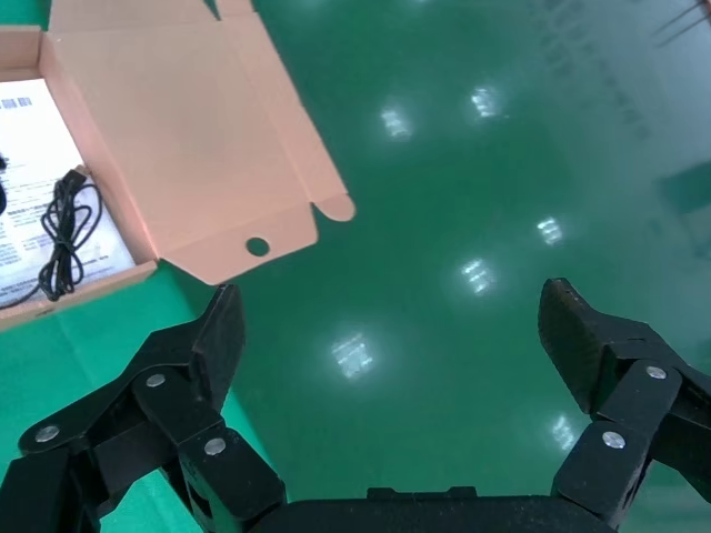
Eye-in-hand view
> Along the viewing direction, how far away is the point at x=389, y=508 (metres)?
0.067 m.
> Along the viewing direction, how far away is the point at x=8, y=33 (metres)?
0.423 m.
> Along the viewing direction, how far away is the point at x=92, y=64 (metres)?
0.476 m.
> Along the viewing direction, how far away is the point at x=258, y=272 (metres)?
0.545 m.
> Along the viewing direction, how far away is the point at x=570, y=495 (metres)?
0.070 m.
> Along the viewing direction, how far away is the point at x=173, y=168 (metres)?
0.494 m.
